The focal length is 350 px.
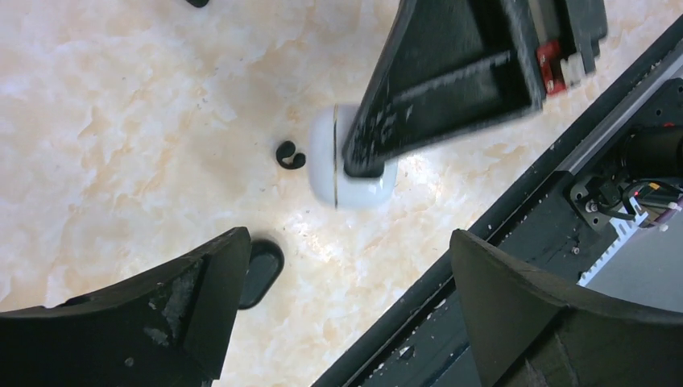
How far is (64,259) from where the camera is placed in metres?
0.28

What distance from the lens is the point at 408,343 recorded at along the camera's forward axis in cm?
37.0

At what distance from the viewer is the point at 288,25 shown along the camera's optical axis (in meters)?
0.30

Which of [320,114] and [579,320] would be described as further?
[320,114]

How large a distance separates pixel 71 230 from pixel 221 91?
0.541 ft

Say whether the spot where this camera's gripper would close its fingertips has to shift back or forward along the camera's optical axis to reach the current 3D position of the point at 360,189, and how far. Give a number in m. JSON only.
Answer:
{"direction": "forward", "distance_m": 0.019}

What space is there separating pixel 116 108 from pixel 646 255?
0.60 metres

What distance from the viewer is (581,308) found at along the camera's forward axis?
0.07 meters

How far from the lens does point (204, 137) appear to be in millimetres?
294

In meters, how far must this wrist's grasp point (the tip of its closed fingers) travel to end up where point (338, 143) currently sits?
0.04

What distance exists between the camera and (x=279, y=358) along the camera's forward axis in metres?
0.34

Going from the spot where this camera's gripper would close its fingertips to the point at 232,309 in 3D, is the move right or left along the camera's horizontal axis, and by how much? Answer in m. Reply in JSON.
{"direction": "left", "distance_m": 0.042}

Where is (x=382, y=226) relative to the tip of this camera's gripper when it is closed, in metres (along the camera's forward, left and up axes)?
(0.197, -0.035, -0.014)

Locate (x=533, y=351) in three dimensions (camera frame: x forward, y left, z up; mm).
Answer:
(79, -43, -36)

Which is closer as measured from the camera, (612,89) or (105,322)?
(105,322)

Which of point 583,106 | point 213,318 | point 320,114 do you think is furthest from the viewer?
point 583,106

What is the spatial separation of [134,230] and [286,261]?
0.429 ft

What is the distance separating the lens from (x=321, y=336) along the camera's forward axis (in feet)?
1.14

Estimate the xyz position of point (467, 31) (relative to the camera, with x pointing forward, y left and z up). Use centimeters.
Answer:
(12.6, -4.4, 5.9)

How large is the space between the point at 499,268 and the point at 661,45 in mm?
484

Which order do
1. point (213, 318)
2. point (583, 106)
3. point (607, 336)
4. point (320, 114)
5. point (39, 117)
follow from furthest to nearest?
point (583, 106) → point (39, 117) → point (320, 114) → point (213, 318) → point (607, 336)

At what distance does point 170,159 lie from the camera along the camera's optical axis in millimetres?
290

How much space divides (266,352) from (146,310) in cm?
29.2

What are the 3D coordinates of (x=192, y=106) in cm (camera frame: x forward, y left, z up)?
(28.8, 12.8, 7.2)

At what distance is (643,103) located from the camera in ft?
1.31
